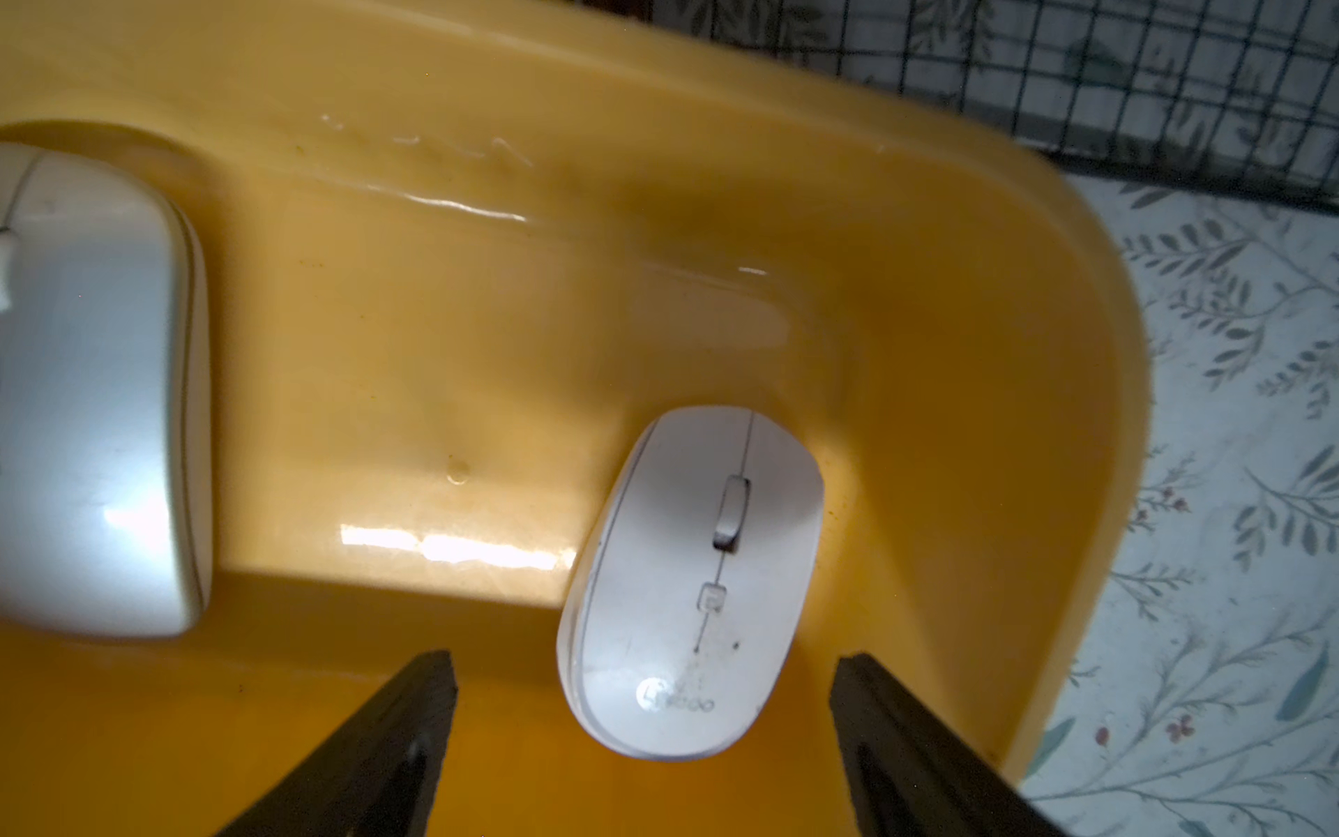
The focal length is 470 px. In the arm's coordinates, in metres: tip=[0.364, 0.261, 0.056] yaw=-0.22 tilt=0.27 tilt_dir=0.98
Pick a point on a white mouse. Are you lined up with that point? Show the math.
White mouse: pixel (696, 579)
Where the gripper would land: (643, 596)
Gap right in the image: about 0.014 m
Gap up in the image: about 0.003 m
Image right, in the arm's axes = (cos(yaw), sin(yaw)) = (cos(-0.22), sin(-0.22)) = (0.976, -0.218)
Image up, in the arm's axes = (-sin(yaw), cos(yaw)) = (0.218, 0.976)
Move = gap right * image right + gap up * image up = 0.014 * (0.976, -0.218) + 0.003 * (0.218, 0.976) = (0.014, 0.000) m
Target = tip + move = (0.364, 0.261) + (0.014, 0.000) = (0.378, 0.261) m
Distance to move = sqrt(0.014^2 + 0.000^2) = 0.014 m
Lined up (within 0.02 m)? 0.014 < 0.02, so yes
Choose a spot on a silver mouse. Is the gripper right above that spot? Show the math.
Silver mouse: pixel (95, 398)
Where the gripper would land: (643, 596)
Gap right in the image: about -0.112 m
Gap up in the image: about 0.050 m
Image right, in the arm's axes = (cos(yaw), sin(yaw)) = (cos(-0.22), sin(-0.22)) = (0.976, -0.218)
Image up, in the arm's axes = (-sin(yaw), cos(yaw)) = (0.218, 0.976)
Move = gap right * image right + gap up * image up = -0.112 * (0.976, -0.218) + 0.050 * (0.218, 0.976) = (-0.098, 0.073) m
Target = tip + move = (0.364, 0.261) + (-0.098, 0.073) = (0.266, 0.334) m
Distance to move = sqrt((-0.098)^2 + 0.073^2) = 0.122 m
Lined up (within 0.02 m)? 0.122 >= 0.02, so no
